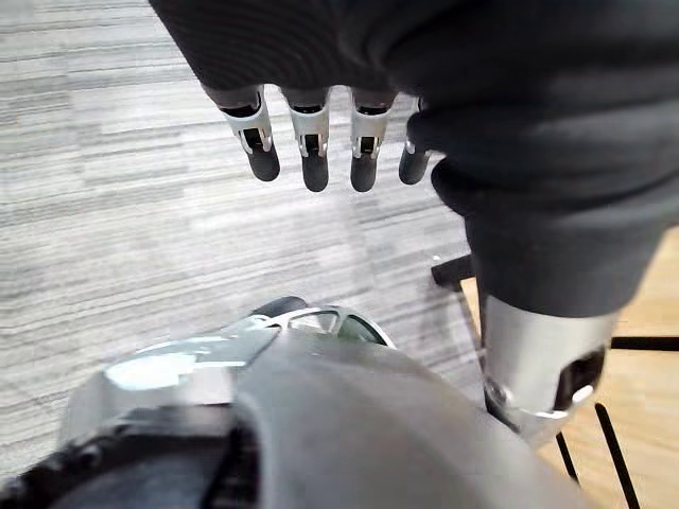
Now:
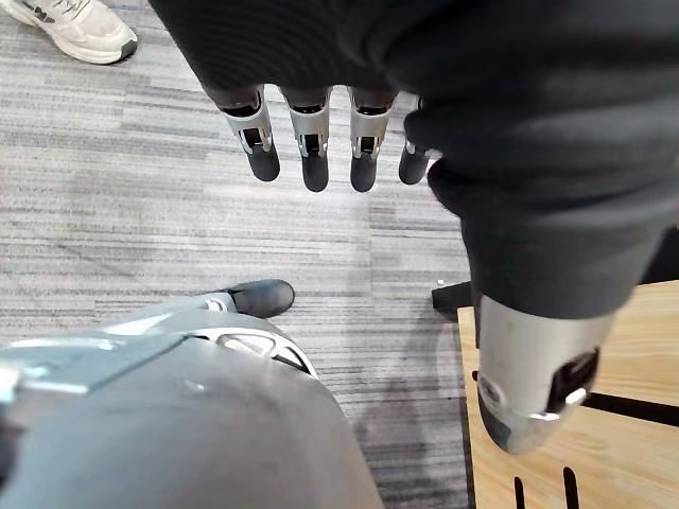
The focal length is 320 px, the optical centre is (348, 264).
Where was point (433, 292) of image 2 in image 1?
[432, 269]
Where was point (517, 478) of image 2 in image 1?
hidden
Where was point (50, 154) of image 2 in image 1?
[21, 231]
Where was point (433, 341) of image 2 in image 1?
[443, 315]
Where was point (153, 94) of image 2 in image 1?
[108, 142]
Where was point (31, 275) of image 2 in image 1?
[41, 358]
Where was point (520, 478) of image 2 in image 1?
hidden
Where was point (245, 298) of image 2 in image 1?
hidden
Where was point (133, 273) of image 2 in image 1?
[144, 328]
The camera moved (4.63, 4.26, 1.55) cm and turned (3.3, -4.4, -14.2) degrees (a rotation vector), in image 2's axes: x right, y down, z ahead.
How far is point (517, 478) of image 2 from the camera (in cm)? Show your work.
Same point in image 1: hidden, so can't triangulate
Estimated depth ~ 43.7 cm
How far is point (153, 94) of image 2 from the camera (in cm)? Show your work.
Same point in image 1: (108, 142)
Lens distortion: small
Corrected for the turn = (108, 142) rotated by (-3.3, 4.4, 14.2) degrees = (181, 120)
Disparity in x = 181 - 153 = 28 px
Pixels from centre = 181 - 348 = -167 px
Depth = (focal length * move right - pixels from centre * move ahead) / disparity = (320 * 4.63 - (-167) * 1.55) / 28 = (1481.6 - (-258.85)) / 28 = 1740.45 / 28 = 62.2 cm
